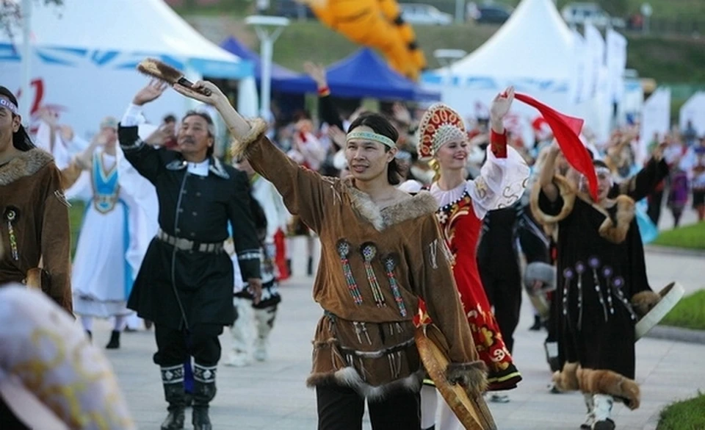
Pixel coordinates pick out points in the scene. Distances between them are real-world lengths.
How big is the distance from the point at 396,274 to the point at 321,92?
6380 millimetres

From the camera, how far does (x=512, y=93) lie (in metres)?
7.21

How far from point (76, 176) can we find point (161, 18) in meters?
13.7

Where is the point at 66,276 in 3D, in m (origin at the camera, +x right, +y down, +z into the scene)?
(-1.23, 0.27, 6.24)

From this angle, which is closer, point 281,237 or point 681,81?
point 281,237

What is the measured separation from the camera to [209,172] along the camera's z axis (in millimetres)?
8414

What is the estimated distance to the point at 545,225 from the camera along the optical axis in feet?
30.4

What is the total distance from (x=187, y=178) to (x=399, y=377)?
111 inches

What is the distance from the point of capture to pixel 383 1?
34156mm

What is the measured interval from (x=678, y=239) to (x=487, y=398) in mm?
15632

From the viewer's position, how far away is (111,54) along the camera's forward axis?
2414 centimetres

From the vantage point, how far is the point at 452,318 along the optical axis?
19.3ft

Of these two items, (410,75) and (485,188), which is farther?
(410,75)

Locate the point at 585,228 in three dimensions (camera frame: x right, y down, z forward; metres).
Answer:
(1.45, 0.09, 9.02)

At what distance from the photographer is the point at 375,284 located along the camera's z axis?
582cm

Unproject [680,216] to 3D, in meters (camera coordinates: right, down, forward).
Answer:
(6.89, 0.03, 30.44)

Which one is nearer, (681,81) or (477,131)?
(477,131)

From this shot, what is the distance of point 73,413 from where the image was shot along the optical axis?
306cm

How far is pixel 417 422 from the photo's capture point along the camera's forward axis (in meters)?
5.97

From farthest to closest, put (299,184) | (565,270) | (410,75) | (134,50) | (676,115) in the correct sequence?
(676,115), (410,75), (134,50), (565,270), (299,184)

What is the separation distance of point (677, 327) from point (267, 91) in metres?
18.5

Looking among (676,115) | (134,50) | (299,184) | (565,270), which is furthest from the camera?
(676,115)

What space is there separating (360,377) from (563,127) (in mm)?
2798
